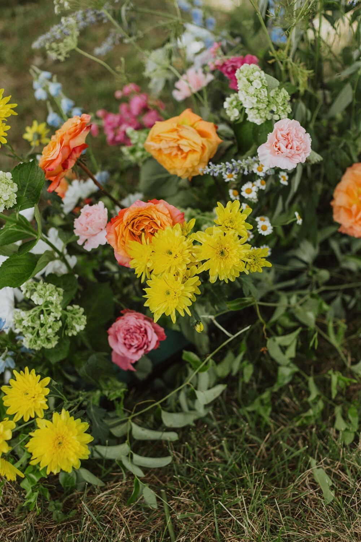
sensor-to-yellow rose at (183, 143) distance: 28 inches.
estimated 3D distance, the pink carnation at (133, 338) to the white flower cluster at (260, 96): 12 inches.
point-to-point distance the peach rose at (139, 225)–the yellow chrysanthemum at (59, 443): 9 inches.
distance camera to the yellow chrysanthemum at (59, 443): 25 inches.
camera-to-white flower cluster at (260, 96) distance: 27 inches.
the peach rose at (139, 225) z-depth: 25 inches.
